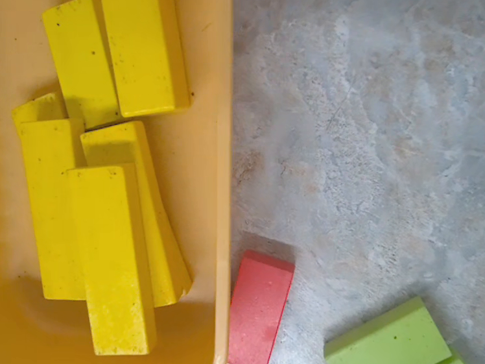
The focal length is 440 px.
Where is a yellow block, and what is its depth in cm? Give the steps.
Location: (103, 186)
Edge pixels: (100, 167), (129, 353)
Size in the image = √((129 − 100)² + (353 − 167)²) = 188 px
Real size ≈ 8.8 cm
Depth = focal length × real size / size in the image = 440 × 8.8 / 188 = 20.6 cm
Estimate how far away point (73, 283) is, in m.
0.233
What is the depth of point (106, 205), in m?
0.208
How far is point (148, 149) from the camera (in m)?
0.227
